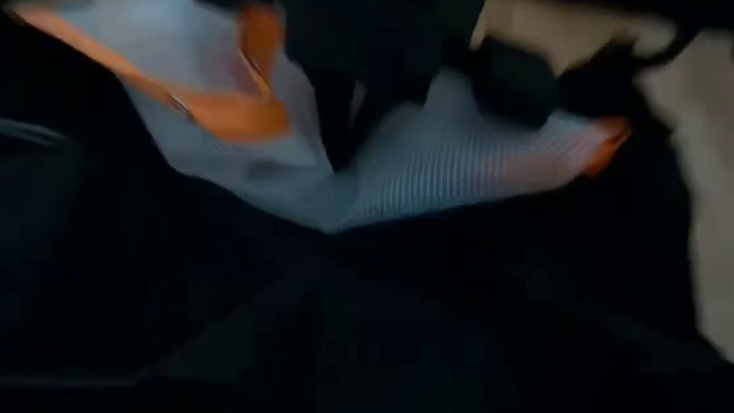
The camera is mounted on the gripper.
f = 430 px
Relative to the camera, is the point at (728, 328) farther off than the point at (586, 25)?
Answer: no
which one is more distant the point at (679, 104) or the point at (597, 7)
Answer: the point at (597, 7)
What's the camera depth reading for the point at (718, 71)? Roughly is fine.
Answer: 431 mm
